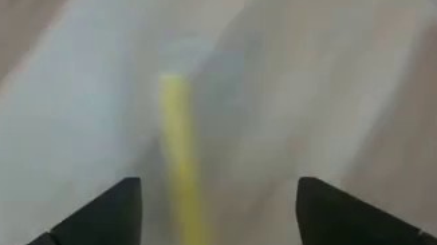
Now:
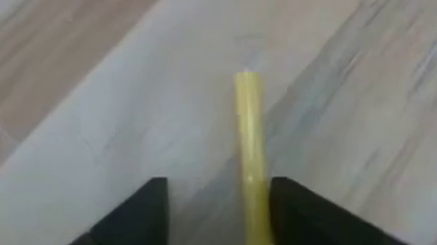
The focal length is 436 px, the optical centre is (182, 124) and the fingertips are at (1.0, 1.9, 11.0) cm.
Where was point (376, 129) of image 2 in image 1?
[284, 96]
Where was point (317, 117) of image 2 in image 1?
[230, 92]
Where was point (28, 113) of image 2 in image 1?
out of view
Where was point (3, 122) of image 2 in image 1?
out of view
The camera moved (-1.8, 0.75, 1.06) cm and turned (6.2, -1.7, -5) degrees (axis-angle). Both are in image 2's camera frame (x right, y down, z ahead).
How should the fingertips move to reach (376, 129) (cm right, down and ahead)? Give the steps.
Match in image 1: (284, 96)
Lens distortion: small
With the camera's turn undone = (284, 96) rotated by (-6.2, 1.7, 5) degrees = (298, 153)
Disparity in x = 298 - 376 = -78 px
Pixels from centre = 298 - 182 = 116 px
Depth = (focal length · move right - pixels from centre · move ahead) / disparity = (436 · (-1.8) - 116 · 1.06) / (-78) = (-784.8 - 122.96) / (-78) = -907.76 / (-78) = 11.6 cm
Right of the camera = (x - centre x) · depth / focal length = (376 - 182) · 11.6 / 436 = 5.2 cm
Down from the camera = (y - centre y) · depth / focal length = (129 - 124) · 11.6 / 436 = 0.1 cm
Offset = (right, down, depth) - fingertips = (5.2, 0.1, 11.6) - (1.0, 1.9, 11.0) = (4.2, -1.8, 0.6) cm
Is that point where the fingertips would close? maybe
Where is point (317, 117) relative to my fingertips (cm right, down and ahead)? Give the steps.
Match in image 1: (230, 92)
Lens distortion: small
With the camera's turn undone = (230, 92) rotated by (-6.2, 1.7, 5) degrees = (244, 144)
Disparity in x = 244 - 317 = -73 px
Pixels from centre = 244 - 182 = 62 px
Depth = (focal length · move right - pixels from centre · move ahead) / disparity = (436 · (-1.8) - 62 · 1.06) / (-73) = (-784.8 - 65.72) / (-73) = -850.52 / (-73) = 11.7 cm
Right of the camera = (x - centre x) · depth / focal length = (317 - 182) · 11.7 / 436 = 3.6 cm
Down from the camera = (y - centre y) · depth / focal length = (117 - 124) · 11.7 / 436 = -0.2 cm
Offset = (right, down, depth) - fingertips = (3.6, -0.2, 11.7) - (1.0, 1.9, 11.0) = (2.6, -2.1, 0.7) cm
Is that point where the fingertips would close? maybe
